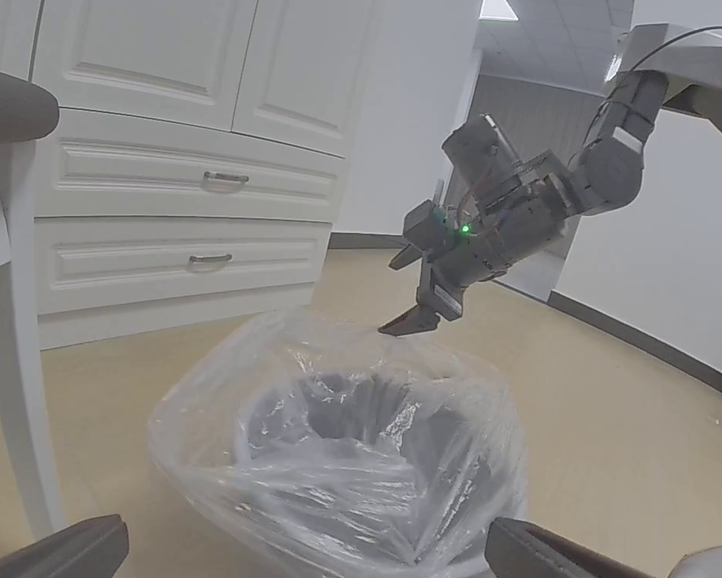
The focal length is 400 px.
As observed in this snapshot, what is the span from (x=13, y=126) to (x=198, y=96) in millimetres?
655

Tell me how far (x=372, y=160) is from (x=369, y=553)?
203.7cm

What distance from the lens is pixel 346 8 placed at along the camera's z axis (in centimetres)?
87.8

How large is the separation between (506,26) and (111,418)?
6.152 meters

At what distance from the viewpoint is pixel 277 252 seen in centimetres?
100.9

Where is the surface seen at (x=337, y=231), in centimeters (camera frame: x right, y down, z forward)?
(-11.8, -29.6, 205.5)

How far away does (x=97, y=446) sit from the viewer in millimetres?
455

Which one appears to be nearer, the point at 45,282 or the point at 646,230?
the point at 45,282

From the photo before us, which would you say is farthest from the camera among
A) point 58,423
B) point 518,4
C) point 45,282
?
point 518,4

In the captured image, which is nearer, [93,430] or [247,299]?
[93,430]

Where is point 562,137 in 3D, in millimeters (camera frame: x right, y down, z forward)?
(3285, -2455, 6046)

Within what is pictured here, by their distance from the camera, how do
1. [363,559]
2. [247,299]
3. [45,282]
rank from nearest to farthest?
[363,559], [45,282], [247,299]

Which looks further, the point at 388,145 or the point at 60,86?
the point at 388,145

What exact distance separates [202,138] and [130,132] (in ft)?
0.489

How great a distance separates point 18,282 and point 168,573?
0.344m

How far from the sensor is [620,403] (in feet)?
3.764

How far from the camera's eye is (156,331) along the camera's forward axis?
80.5 centimetres

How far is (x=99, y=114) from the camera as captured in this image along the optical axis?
1.794 ft

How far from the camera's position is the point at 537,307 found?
6.957 feet

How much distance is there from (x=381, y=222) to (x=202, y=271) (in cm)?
159.8

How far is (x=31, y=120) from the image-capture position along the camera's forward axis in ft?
0.449

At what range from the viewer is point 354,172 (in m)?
1.988

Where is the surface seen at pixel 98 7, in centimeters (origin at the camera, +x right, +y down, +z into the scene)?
(-39.5, -46.4, 47.8)
